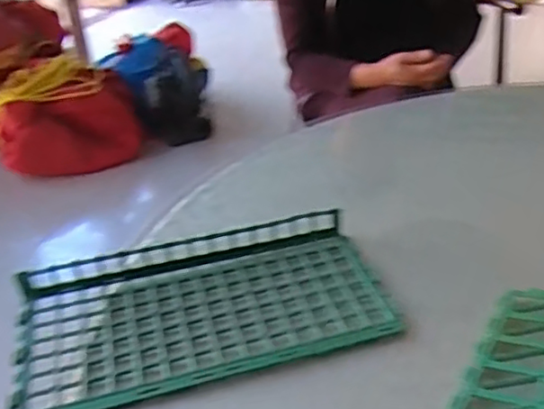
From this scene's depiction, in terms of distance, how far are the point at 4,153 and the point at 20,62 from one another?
0.379 meters

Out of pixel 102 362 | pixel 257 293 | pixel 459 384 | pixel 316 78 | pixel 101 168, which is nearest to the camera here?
pixel 459 384

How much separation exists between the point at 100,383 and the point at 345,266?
277mm

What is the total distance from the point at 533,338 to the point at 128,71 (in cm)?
227.0

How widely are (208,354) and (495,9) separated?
1.274 meters

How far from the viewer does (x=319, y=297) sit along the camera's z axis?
2.173ft

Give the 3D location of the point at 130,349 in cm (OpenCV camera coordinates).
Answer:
(-13.5, 13.9, 62.6)

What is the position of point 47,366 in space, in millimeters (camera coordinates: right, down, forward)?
(-211, 152, 618)

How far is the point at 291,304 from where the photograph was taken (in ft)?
2.161

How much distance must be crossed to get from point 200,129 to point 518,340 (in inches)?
86.52

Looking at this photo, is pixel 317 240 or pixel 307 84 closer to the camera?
pixel 317 240

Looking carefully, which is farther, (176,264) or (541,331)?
(176,264)

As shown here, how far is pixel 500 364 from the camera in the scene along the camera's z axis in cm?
55.5

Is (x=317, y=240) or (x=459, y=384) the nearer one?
(x=459, y=384)

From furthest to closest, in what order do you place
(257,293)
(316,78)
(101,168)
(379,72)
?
1. (101,168)
2. (316,78)
3. (379,72)
4. (257,293)

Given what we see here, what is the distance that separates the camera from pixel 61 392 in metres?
0.584

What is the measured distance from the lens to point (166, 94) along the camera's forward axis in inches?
98.88

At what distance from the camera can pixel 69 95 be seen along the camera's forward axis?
7.989ft

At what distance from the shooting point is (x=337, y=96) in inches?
57.06

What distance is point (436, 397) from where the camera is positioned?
53.1cm

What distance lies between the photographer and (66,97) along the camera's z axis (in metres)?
2.412

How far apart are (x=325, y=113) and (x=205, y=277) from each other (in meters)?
0.866

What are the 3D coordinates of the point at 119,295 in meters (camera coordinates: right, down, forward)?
(-0.163, 0.097, 0.700)
